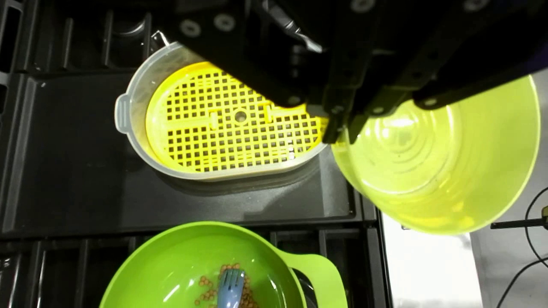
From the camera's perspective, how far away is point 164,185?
0.339m

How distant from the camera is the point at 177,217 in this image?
0.328 metres

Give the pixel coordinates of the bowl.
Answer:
[453, 158]

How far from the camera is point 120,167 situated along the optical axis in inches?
13.64

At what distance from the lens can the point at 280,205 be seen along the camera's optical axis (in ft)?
1.084

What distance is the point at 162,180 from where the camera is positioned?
34.1 centimetres

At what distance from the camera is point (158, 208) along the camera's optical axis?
0.333m

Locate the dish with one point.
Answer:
(176, 260)

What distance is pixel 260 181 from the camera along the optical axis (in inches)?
13.19

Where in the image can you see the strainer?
(233,134)

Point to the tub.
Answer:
(137, 101)

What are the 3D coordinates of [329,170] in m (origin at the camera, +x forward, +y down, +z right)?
(0.336, 0.016, 0.058)

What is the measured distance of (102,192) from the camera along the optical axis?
0.340 m
